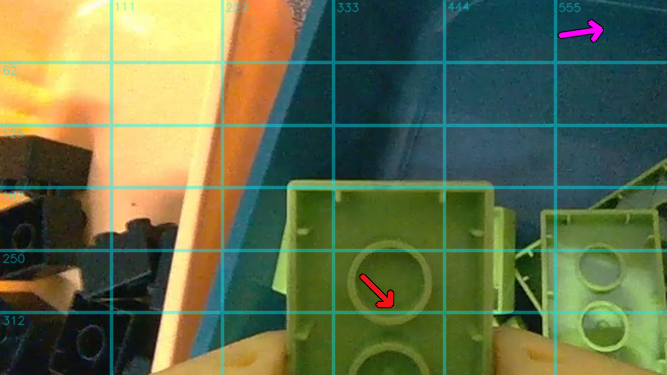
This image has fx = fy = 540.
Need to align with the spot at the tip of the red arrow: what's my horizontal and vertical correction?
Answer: Left by 0 millimetres; up by 13 millimetres.
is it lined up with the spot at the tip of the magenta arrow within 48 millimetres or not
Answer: No.
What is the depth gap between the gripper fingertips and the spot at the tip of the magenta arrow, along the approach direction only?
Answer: 130 millimetres.
